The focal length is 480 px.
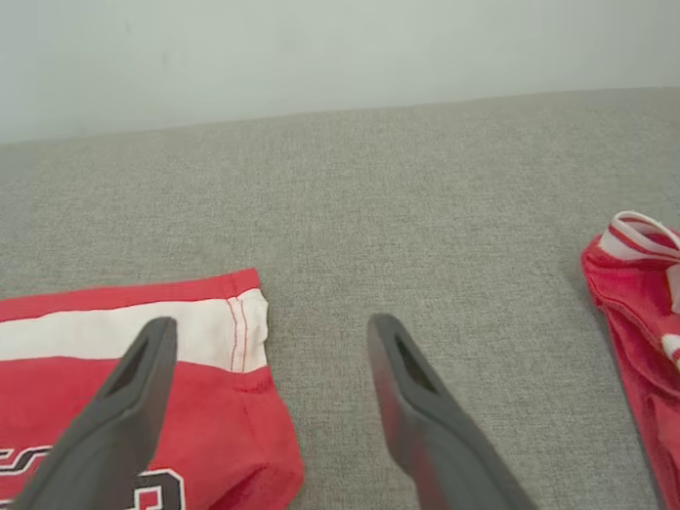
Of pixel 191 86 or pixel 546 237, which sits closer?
pixel 546 237

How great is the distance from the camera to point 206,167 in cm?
33.1

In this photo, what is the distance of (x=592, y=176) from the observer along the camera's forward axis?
12.20 inches

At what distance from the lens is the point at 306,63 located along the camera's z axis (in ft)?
1.70

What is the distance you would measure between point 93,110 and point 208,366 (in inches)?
18.29

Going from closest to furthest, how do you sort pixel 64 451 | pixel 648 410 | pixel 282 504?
pixel 64 451, pixel 282 504, pixel 648 410

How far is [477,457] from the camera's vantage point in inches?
2.81

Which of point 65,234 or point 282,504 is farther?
point 65,234

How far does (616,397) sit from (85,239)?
28.0 centimetres

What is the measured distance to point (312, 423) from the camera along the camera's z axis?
18.9 centimetres

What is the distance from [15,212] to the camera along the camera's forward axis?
11.79 inches

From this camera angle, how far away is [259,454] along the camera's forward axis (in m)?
0.15

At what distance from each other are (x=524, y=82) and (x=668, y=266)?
373 mm

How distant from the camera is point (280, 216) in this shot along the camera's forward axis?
283mm

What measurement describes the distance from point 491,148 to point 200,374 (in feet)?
0.81

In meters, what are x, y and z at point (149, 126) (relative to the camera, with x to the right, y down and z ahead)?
(-0.217, -0.147, 0.551)

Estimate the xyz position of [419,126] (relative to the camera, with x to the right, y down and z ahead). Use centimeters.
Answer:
(5.5, -9.0, 36.5)

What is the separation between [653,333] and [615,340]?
0.068 ft

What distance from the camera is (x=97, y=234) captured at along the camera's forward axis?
277 mm

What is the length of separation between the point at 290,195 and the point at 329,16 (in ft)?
0.89

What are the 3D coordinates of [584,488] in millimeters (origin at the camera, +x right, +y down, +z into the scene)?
(88, 84, 172)

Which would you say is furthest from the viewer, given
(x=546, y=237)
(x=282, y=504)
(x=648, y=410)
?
(x=546, y=237)
